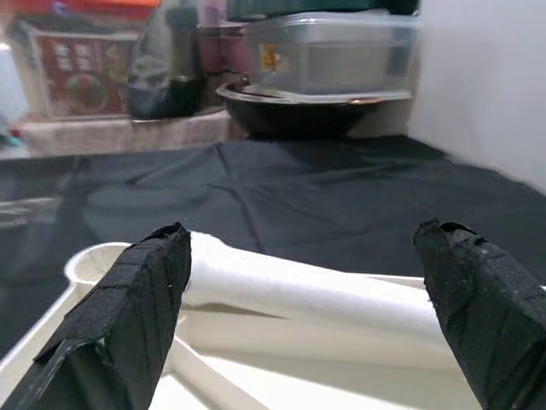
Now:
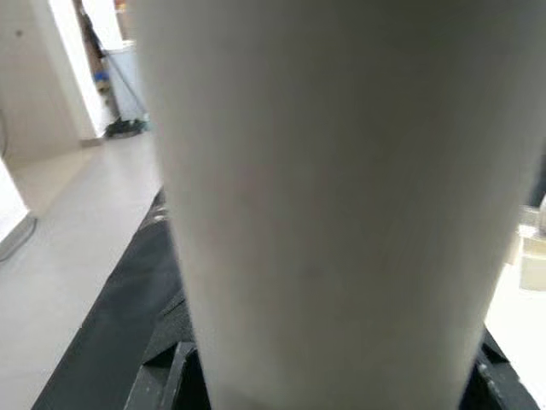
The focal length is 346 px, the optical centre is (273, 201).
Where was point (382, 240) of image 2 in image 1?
out of view
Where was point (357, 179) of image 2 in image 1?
out of view
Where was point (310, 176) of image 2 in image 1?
out of view
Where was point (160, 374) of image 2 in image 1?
on the gripper
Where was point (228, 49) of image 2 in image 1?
out of view
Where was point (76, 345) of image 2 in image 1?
out of view
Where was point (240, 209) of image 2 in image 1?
out of view
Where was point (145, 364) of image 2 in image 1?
on the gripper
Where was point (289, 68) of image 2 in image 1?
out of view
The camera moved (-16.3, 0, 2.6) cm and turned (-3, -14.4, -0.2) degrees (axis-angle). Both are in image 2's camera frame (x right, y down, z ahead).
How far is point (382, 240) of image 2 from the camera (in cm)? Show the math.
Same point in image 1: out of view, so can't triangulate
Depth by eye ≈ 4.5 cm
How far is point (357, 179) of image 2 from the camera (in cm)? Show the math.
Same point in image 1: out of view, so can't triangulate
Depth by eye ≈ 4.1 cm
